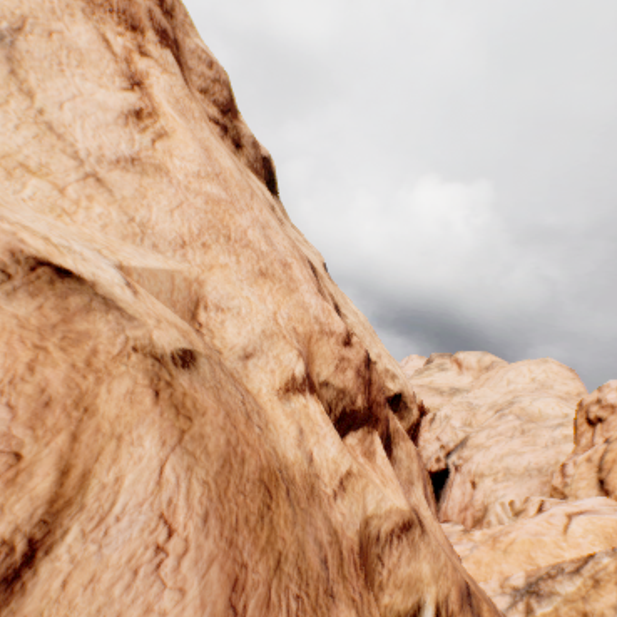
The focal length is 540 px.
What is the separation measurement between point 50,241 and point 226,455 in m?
1.64

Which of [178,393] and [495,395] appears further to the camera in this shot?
[495,395]

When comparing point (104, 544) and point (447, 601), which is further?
point (447, 601)

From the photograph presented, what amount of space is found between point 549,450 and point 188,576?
34.0 meters

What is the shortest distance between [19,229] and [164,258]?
159 cm

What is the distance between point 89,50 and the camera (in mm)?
5669

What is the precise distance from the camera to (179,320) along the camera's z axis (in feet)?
14.3

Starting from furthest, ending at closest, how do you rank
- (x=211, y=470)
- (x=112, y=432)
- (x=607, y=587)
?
(x=607, y=587) → (x=211, y=470) → (x=112, y=432)

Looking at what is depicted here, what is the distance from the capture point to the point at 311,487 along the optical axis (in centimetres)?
428

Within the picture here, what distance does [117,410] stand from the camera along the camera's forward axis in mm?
2858

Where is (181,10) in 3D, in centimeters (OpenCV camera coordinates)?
(-212, -505, 958)

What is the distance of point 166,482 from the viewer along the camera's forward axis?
9.15 ft

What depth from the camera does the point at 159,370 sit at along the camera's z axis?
126 inches

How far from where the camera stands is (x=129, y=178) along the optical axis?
197 inches

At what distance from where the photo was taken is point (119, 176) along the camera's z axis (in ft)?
16.1

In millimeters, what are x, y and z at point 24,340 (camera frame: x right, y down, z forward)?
(-1380, 165, 2749)

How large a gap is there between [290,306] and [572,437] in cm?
3283

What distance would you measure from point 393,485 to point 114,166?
427 centimetres

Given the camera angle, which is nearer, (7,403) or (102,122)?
(7,403)

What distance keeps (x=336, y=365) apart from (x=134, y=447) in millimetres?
3558

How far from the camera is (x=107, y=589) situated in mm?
2451

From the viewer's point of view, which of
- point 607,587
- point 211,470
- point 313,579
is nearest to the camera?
point 211,470

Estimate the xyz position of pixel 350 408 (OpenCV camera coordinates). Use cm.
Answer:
(50, 117, 611)
